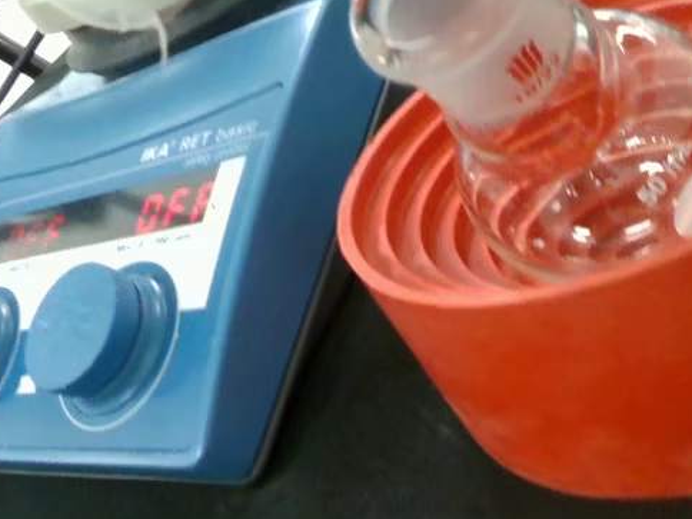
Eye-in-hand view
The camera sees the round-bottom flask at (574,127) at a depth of 143mm.
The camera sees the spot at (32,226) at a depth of 255mm.
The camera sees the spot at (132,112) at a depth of 251mm.
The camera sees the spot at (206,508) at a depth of 201mm.
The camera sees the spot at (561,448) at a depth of 149mm.
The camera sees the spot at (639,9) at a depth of 178mm.
